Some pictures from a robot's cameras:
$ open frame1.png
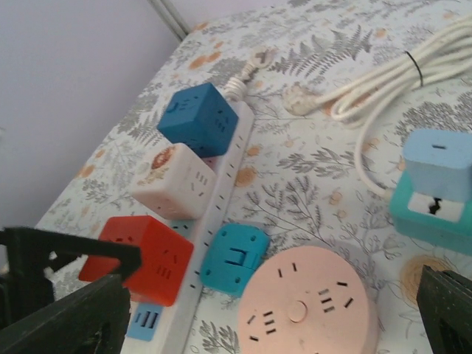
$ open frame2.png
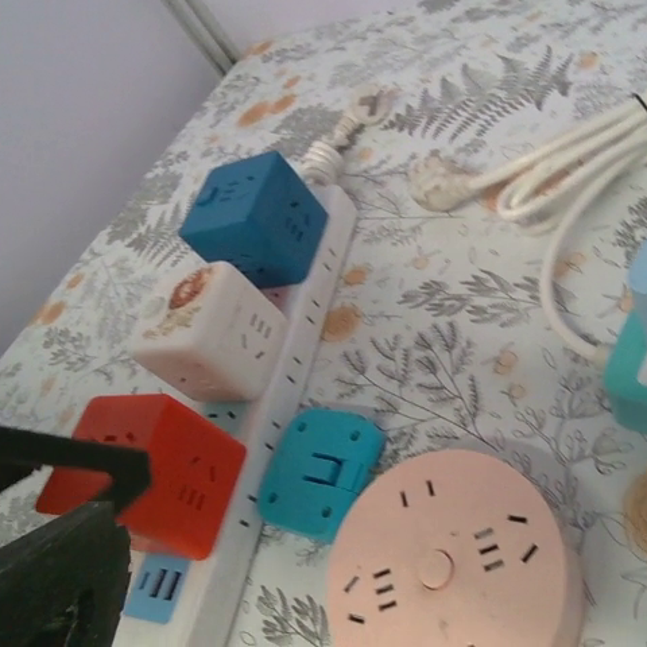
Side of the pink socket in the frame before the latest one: right.
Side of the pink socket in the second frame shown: right.
